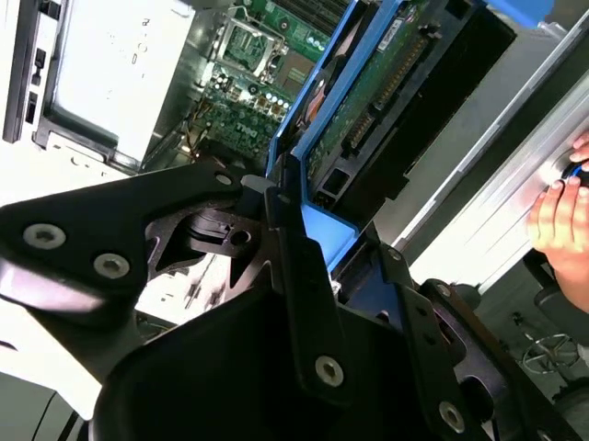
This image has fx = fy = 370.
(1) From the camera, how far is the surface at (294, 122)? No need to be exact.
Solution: 21 centimetres, roughly.
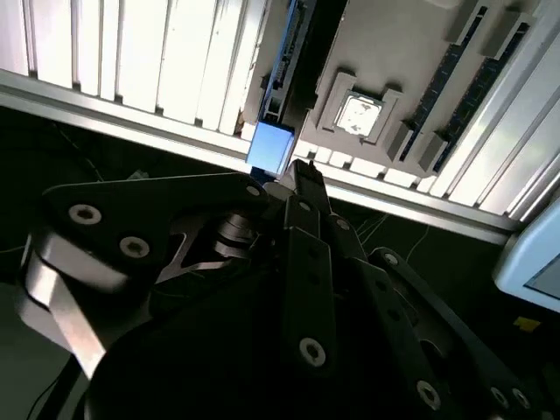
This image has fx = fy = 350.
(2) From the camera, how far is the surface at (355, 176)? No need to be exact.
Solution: 38 centimetres, roughly.
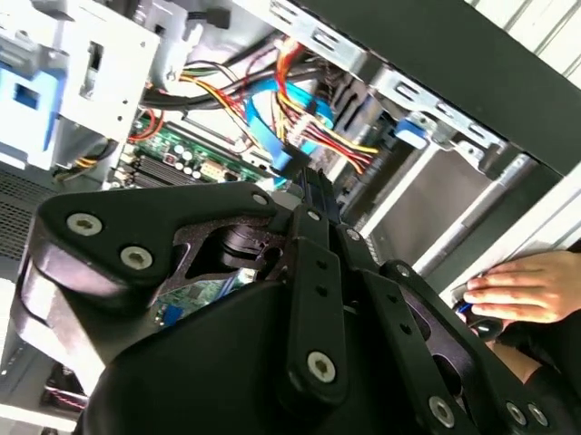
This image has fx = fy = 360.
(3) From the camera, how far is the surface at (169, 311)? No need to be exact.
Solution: 46 centimetres, roughly.
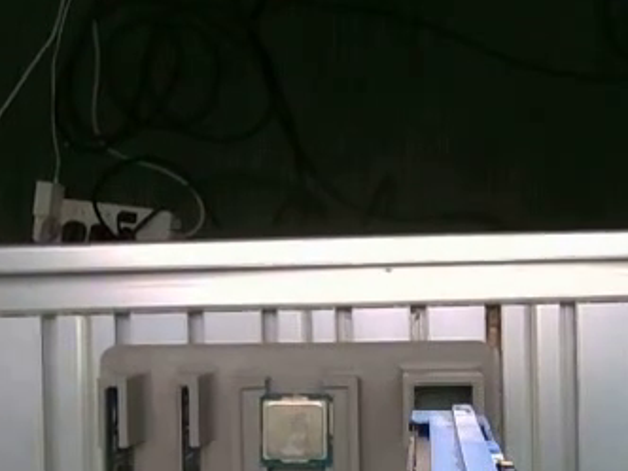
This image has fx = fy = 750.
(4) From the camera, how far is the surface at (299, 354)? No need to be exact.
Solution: 39 centimetres, roughly.
